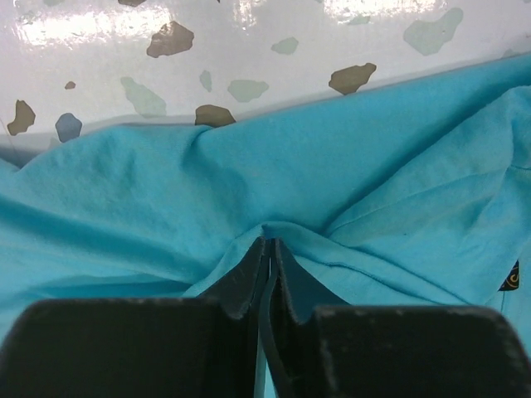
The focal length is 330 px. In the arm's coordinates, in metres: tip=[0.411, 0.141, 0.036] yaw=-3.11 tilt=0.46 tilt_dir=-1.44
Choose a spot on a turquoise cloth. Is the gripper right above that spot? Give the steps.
Turquoise cloth: pixel (393, 188)
Spot straight below the gripper: (270, 231)
Offset right in the picture ≈ 0.054 m
Offset up in the picture ≈ 0.025 m
Picture right, in the arm's axes = (cos(yaw), sin(yaw)) = (cos(-3.11), sin(-3.11)) = (-1.000, -0.032)
Picture up, in the arm's axes = (-sin(yaw), cos(yaw)) = (0.032, -1.000)
Move = offset right × picture right + offset up × picture up = 0.054 × (-1.000, -0.032) + 0.025 × (0.032, -1.000) = (-0.053, -0.027) m
New position = tip + move = (0.411, 0.141) + (-0.053, -0.027) = (0.358, 0.114) m
Length of the move = √((-0.053)² + (-0.027)²) = 0.059 m
Lined up (within 0.02 m)? 0.059 ≥ 0.02, so no
